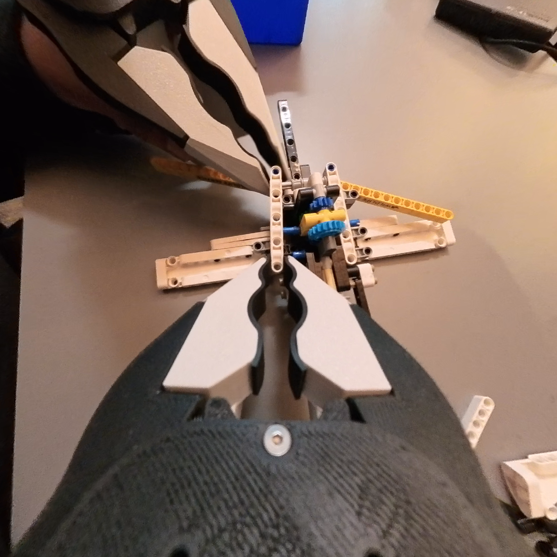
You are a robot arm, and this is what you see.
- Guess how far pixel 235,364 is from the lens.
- 7.0cm
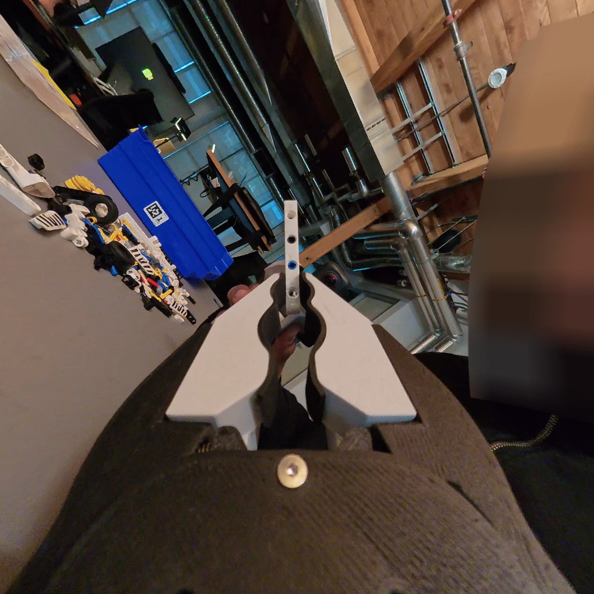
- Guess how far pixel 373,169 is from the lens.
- 277.9cm
